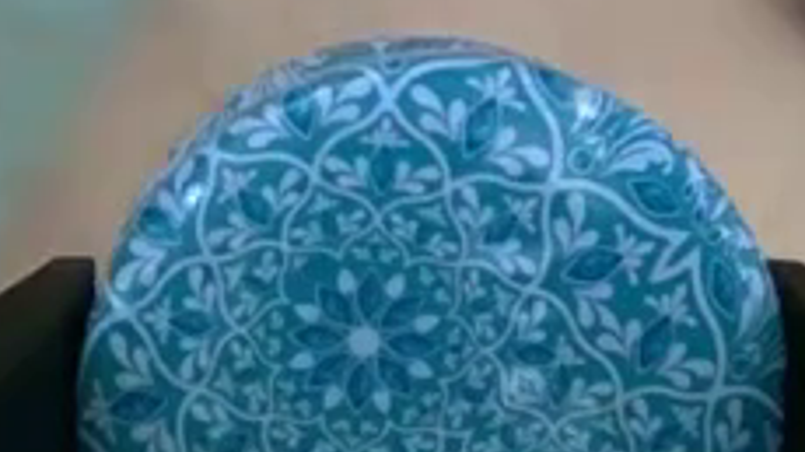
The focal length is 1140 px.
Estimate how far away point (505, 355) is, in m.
0.090
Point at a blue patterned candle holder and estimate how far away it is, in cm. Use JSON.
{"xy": [432, 439], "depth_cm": 9.0}
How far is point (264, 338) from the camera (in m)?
0.089
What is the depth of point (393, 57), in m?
0.092
